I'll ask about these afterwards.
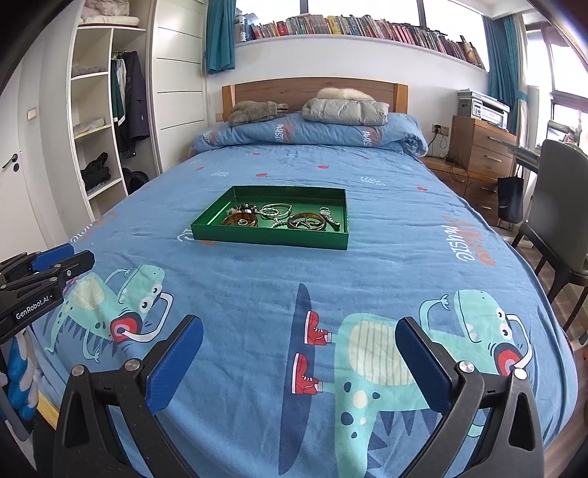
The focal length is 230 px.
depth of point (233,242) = 41.2 centimeters
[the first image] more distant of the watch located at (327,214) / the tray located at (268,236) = the watch
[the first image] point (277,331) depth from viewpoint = 26.2 centimeters
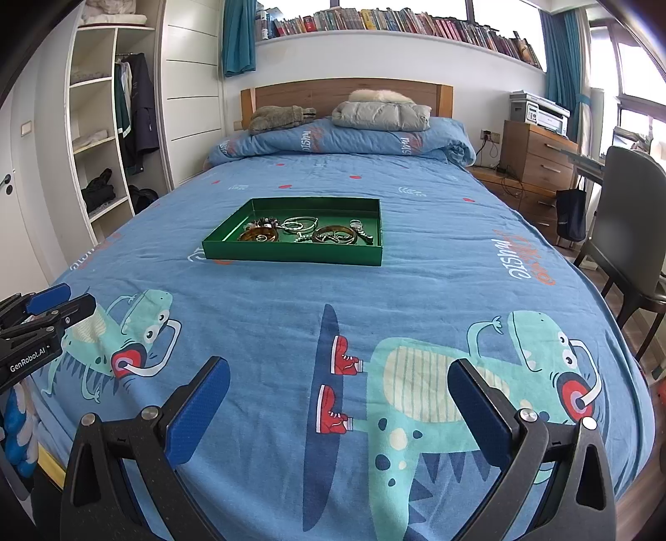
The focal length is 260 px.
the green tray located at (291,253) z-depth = 38.4 centimeters
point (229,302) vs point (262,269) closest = point (229,302)
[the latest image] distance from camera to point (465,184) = 88.0 centimeters
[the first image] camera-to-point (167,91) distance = 117.2 centimeters
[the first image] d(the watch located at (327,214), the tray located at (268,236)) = 14.8 centimeters
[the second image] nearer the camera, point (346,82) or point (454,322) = point (454,322)
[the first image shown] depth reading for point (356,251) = 38.3 centimeters
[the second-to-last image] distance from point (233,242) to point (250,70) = 190.6 centimeters
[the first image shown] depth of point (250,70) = 147.7 centimeters
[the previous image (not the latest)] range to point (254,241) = 40.4 centimeters
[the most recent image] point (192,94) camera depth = 121.7 centimeters
